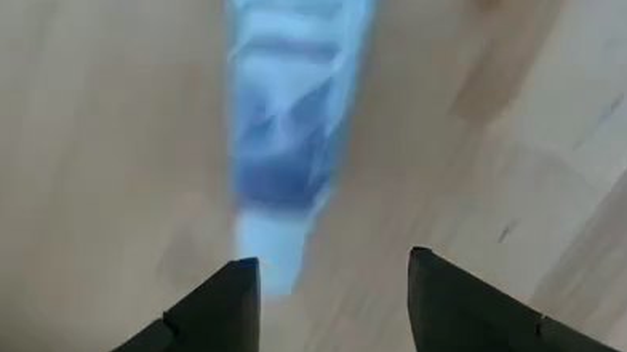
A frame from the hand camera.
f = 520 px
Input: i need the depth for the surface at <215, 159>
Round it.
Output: 5 in
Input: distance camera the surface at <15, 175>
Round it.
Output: 5 in
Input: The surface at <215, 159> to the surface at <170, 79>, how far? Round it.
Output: 1 in
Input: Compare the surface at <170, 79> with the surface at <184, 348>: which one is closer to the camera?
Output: the surface at <184, 348>
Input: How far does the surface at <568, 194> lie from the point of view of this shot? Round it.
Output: 5 in
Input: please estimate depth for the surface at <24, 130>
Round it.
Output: 5 in
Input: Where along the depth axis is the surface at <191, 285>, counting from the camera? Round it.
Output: 6 in
